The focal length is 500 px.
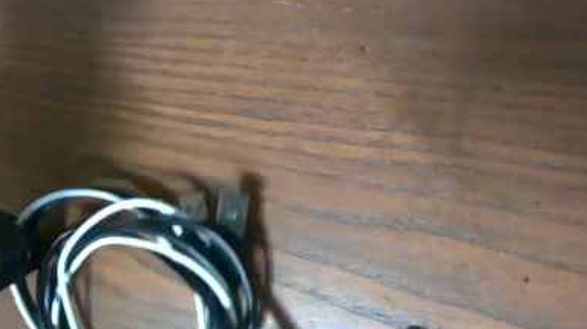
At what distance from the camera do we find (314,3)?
21.6 centimetres

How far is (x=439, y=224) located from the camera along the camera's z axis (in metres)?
0.196

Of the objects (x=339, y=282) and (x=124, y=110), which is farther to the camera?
(x=124, y=110)

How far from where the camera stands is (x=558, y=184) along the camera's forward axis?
0.186 meters

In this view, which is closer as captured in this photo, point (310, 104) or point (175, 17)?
point (310, 104)

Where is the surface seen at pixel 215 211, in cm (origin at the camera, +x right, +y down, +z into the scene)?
(-3.6, 2.2, 22.3)

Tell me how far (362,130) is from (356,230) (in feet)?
0.133

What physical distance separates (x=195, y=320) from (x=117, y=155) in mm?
88

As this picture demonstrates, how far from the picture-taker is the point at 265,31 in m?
0.222

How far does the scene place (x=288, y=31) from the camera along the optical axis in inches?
8.61

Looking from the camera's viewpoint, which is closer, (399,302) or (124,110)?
(399,302)

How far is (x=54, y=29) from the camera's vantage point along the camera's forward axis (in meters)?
0.254

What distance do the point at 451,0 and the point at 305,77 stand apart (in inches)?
2.47

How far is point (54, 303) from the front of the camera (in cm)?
23.0

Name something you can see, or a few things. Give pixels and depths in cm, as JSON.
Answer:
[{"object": "coil", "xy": [120, 204], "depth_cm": 22.1}]

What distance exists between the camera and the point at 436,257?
195mm

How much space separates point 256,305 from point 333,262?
0.127 ft

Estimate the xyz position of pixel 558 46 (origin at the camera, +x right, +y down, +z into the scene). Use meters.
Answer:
(0.095, -0.042, 0.190)
